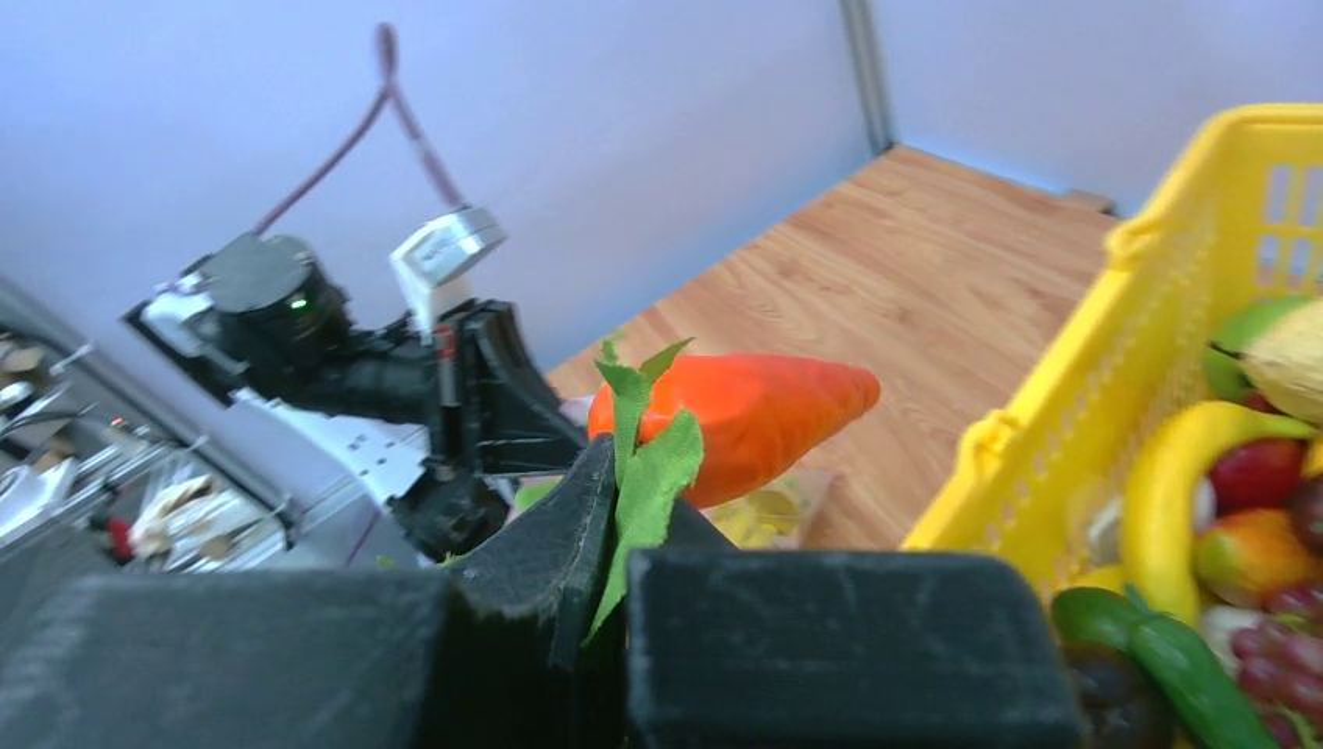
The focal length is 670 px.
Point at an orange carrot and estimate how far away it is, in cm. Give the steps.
Pixel: (769, 401)
Edge pixels: (718, 355), (795, 461)
Span in the image = sqrt((795 - 718)^2 + (461 - 355)^2) = 131 px
Real span: about 3.8 cm
Depth = focal length * real span / span in the image = 670 * 3.8 / 131 = 19.4 cm
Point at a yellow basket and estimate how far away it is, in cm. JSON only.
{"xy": [1219, 248], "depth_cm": 44.4}
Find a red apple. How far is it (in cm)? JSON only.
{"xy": [1256, 479], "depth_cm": 39.1}
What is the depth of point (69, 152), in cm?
64.6
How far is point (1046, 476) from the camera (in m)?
0.354
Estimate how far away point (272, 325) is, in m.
0.355
